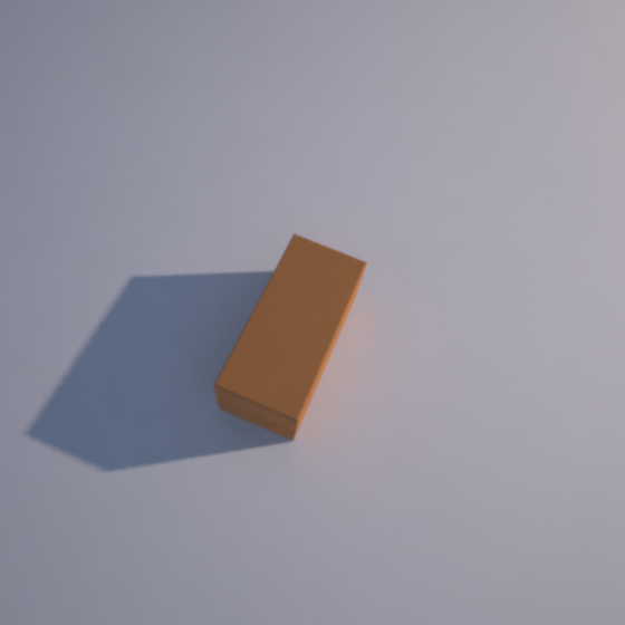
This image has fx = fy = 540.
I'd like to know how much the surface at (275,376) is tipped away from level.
0°
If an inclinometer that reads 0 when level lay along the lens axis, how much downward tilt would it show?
63°
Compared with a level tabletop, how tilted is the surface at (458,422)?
0°
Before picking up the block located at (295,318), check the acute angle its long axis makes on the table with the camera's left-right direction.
68°
